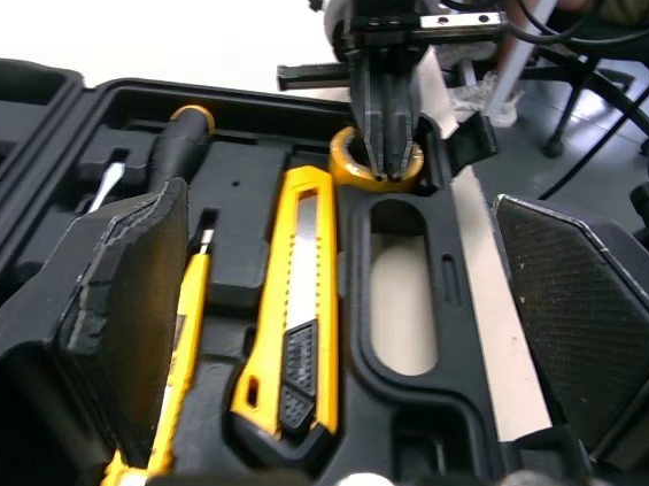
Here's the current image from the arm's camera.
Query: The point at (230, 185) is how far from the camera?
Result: It's roughly 8.6 in from the lens.
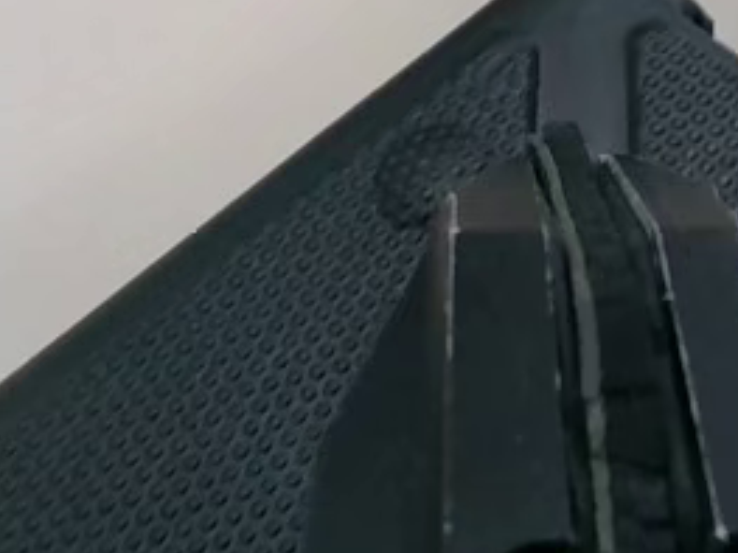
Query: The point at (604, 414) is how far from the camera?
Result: It's roughly 2.4 in from the lens.
